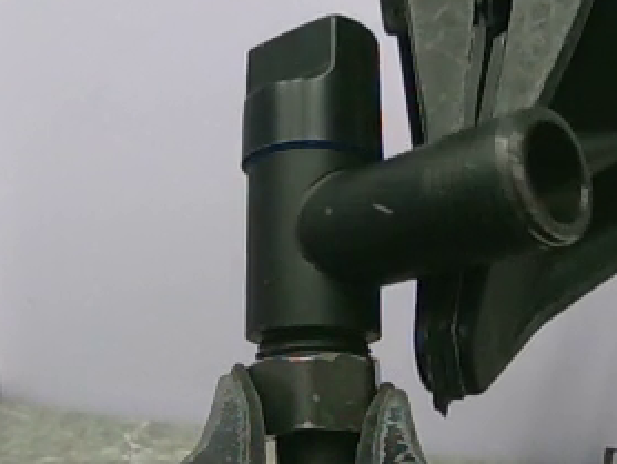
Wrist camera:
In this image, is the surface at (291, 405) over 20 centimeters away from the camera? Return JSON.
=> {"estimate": false}
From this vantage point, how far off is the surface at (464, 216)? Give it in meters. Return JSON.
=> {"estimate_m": 0.121}
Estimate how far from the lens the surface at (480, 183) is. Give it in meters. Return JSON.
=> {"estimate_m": 0.119}
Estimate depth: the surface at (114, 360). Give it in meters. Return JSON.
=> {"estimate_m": 1.001}
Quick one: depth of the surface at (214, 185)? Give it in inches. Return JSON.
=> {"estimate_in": 36.2}
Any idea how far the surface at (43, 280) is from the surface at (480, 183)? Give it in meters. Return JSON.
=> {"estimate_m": 0.957}
